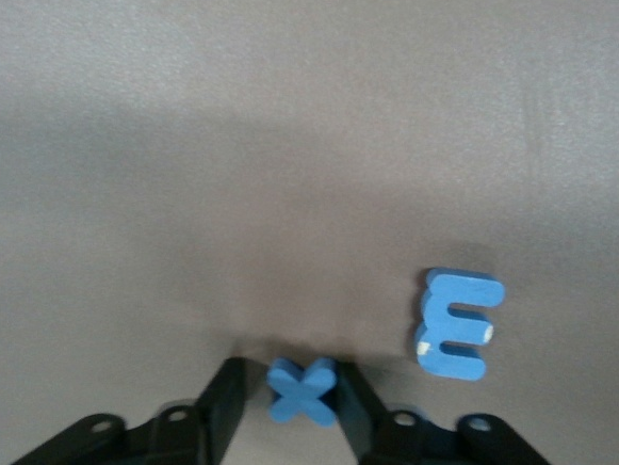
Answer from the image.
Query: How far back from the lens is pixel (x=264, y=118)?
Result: I'd say 0.134 meters.
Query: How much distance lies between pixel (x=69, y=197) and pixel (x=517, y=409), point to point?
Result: They're about 0.177 meters apart.
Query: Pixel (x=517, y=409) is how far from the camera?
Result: Somewhere near 0.147 meters.
